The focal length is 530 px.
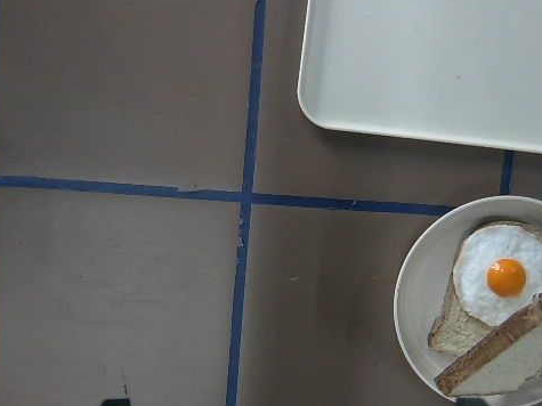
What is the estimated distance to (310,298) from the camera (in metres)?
0.503

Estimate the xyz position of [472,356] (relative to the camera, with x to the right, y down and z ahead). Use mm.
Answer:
(153, 117, 405)

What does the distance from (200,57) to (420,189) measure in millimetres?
237

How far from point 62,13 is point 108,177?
5.99 inches

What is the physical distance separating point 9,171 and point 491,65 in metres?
0.452

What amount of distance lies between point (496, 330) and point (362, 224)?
0.152 meters

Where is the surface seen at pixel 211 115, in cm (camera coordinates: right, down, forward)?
(-5.5, -8.0, 48.7)

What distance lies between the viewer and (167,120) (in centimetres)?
48.5

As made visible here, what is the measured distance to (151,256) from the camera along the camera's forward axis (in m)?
0.492

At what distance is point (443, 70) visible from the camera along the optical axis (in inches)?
19.45

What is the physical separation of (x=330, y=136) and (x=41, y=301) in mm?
313

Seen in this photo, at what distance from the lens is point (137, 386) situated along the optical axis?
1.636 feet

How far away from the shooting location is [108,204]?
487 mm

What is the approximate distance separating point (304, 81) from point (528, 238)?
0.248m

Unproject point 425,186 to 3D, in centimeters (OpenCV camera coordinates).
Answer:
(14.3, -1.5, 50.2)

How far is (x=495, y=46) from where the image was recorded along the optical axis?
0.496 metres

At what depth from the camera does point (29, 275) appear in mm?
487

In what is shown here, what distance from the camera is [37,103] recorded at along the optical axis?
47.8cm
